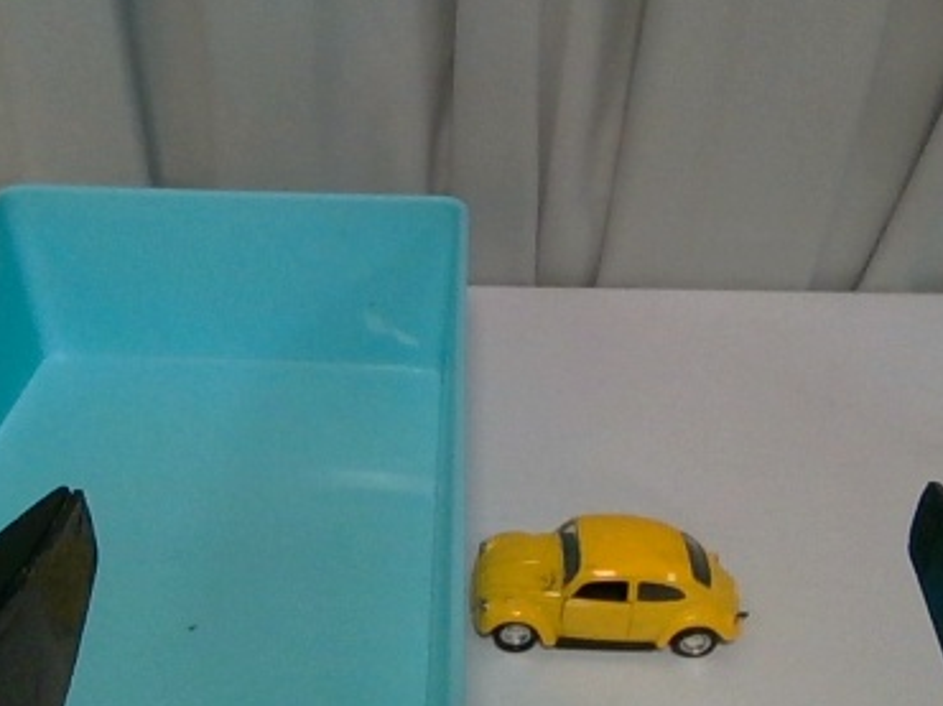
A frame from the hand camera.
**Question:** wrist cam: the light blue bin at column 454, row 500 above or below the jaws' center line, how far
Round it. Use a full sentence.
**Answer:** To bring the jaws onto the light blue bin at column 454, row 500 vertically in the wrist view, the gripper should travel 16 cm down.

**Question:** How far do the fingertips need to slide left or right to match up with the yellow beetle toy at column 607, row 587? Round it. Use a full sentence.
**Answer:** The side-to-side move that centers the gripper on the yellow beetle toy at column 607, row 587 is 7 cm right.

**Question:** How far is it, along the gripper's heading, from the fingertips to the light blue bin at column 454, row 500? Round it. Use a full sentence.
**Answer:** To be level with the light blue bin at column 454, row 500, the gripper must still advance 17 cm.

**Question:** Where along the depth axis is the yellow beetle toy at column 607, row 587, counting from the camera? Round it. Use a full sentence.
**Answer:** Looking through the camera, the yellow beetle toy at column 607, row 587 is about 38 cm away.

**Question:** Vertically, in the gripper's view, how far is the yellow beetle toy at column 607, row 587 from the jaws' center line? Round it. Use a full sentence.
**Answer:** Seen from the wrist camera, the yellow beetle toy at column 607, row 587 sits off the gripper axis vertically, at 22 cm down.

